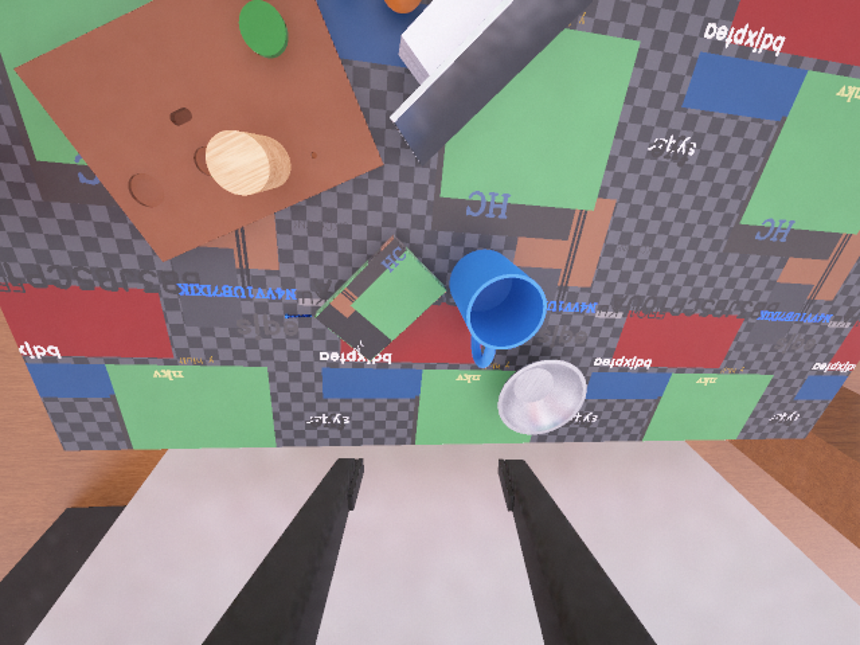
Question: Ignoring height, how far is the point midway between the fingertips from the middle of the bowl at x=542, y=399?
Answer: 23 cm

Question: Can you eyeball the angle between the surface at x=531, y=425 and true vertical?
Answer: 38°

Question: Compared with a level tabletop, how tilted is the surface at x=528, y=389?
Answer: 0°

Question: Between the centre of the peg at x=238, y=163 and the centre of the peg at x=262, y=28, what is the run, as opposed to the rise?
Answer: 9 cm

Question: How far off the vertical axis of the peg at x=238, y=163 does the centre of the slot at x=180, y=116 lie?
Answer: 6 cm

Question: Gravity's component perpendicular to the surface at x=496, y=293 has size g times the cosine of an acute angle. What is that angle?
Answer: 1°

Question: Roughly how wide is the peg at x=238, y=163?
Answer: 4 cm

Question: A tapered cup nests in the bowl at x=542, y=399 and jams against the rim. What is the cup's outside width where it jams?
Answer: 10 cm

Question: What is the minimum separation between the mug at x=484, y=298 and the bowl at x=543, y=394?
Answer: 5 cm

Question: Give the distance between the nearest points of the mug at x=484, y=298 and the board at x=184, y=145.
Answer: 11 cm

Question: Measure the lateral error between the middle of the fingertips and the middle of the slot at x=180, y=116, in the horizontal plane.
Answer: 20 cm

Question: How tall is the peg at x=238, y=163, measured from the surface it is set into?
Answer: 6 cm

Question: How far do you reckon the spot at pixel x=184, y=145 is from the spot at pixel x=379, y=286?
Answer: 19 cm

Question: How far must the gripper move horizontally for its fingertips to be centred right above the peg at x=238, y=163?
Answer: 13 cm

